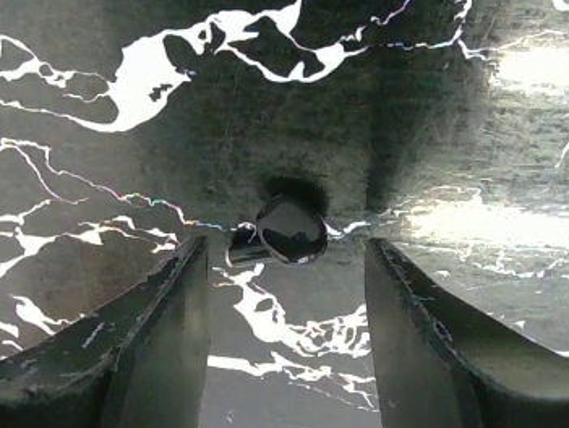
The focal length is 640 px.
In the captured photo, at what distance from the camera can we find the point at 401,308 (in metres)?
0.102

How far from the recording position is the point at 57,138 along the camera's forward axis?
0.158 meters

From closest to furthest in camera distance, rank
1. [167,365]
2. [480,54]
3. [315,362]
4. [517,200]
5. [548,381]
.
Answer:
[548,381] → [167,365] → [480,54] → [517,200] → [315,362]

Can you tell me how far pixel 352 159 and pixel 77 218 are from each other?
3.13 inches

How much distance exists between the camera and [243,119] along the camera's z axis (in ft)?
0.475

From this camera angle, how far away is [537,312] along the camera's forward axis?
0.169 metres

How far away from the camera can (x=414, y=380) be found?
9.2 cm

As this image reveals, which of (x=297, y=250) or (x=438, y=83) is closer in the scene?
(x=438, y=83)

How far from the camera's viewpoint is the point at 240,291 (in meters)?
0.183

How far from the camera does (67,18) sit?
135 mm

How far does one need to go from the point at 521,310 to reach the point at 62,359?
127 mm

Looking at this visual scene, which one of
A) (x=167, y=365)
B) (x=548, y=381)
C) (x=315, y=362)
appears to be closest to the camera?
(x=548, y=381)

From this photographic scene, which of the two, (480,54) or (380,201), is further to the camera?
(380,201)

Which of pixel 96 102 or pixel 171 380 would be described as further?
pixel 96 102

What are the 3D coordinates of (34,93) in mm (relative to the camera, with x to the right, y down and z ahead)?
(-60, -29, 150)

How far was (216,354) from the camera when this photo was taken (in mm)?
205

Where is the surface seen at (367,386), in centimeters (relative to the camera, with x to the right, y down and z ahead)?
(2.6, 5.4, 20.3)

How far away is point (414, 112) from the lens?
13.6 centimetres

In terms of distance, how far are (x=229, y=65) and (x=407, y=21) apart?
3.9cm

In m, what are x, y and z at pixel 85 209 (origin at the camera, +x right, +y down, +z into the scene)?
(-0.054, -0.001, 0.173)

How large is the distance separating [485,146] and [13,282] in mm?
146

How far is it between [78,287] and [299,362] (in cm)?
7.1

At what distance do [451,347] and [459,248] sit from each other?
79 millimetres
